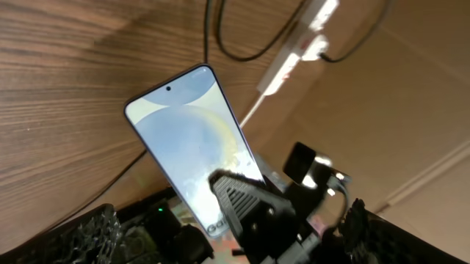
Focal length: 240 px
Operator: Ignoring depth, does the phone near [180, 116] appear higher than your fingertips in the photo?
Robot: yes
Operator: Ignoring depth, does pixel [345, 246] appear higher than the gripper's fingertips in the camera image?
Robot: no
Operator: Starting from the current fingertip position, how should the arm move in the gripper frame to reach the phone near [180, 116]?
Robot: left 0.042 meters, then up 0.002 meters, then forward 0.098 meters
